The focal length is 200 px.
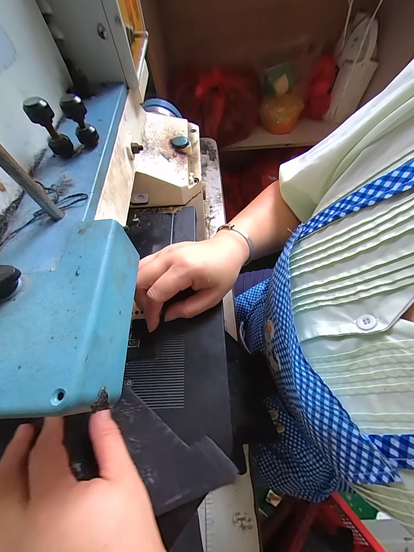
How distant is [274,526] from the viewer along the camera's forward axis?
53.0 cm

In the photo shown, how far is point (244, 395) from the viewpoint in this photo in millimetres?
308

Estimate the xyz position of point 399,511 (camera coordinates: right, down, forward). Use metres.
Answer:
(0.129, 0.158, 0.137)

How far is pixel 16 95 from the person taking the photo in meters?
0.162

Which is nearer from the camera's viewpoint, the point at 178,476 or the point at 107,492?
the point at 107,492

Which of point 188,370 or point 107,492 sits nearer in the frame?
point 107,492

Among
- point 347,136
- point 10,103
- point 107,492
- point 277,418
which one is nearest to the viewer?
point 107,492

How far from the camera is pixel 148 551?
12.1 centimetres

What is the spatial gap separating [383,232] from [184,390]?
0.216m

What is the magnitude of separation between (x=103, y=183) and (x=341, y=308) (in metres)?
0.231

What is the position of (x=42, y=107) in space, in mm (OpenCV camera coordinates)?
(-122, -125, 151)

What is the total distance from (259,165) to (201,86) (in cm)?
45.3

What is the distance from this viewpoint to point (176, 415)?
7.23 inches

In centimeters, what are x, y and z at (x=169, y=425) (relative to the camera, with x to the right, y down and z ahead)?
(-3.3, 13.2, 18.0)

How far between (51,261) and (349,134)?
27.8 centimetres

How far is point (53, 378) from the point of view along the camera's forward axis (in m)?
0.092

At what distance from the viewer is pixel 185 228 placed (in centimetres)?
28.4

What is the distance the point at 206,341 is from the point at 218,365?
0.027 meters

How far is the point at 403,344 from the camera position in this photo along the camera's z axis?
0.141 m

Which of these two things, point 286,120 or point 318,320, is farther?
point 286,120

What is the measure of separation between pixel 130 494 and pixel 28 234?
7.51 inches

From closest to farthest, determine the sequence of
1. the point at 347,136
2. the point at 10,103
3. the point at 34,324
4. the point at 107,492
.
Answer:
1. the point at 34,324
2. the point at 107,492
3. the point at 10,103
4. the point at 347,136

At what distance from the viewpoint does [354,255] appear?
0.173 m
